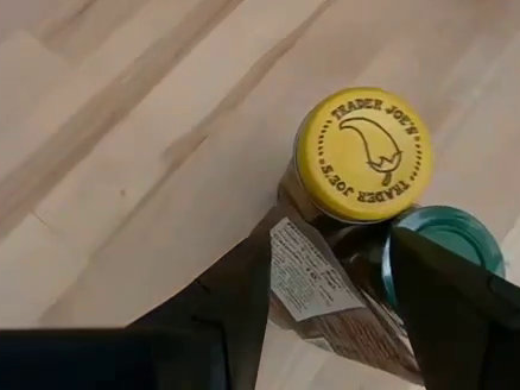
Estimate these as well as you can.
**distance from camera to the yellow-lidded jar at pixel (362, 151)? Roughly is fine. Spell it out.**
one hundred thirty-five millimetres

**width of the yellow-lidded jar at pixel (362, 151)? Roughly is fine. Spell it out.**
fifty millimetres

